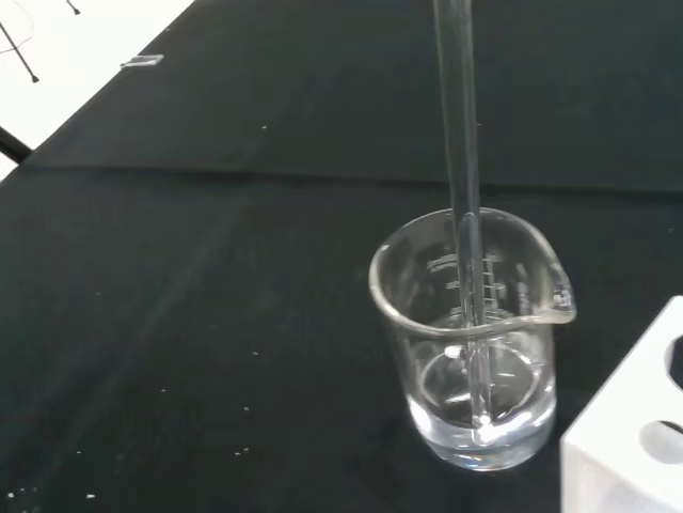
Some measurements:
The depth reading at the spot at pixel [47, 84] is 256.6 cm.
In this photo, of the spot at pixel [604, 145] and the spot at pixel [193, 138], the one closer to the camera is the spot at pixel [604, 145].
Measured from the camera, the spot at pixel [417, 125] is 48.8 cm away.
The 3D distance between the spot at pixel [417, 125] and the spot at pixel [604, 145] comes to 13.3 cm.
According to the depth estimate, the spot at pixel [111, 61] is 257.9 cm from the camera.
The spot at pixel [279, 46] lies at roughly 64.2 cm from the camera.
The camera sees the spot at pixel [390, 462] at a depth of 29.7 cm.
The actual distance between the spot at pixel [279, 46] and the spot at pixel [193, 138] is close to 15.4 cm.
